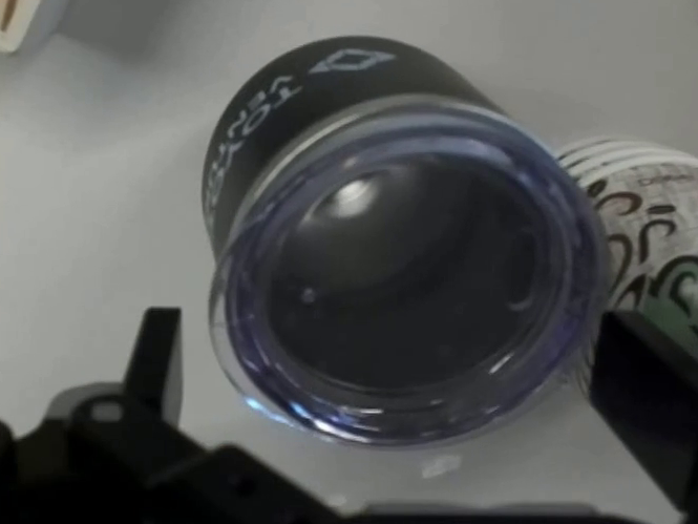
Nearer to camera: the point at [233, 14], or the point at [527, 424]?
point at [233, 14]

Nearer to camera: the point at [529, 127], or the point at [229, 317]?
point at [229, 317]

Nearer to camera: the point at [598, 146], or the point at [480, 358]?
point at [480, 358]

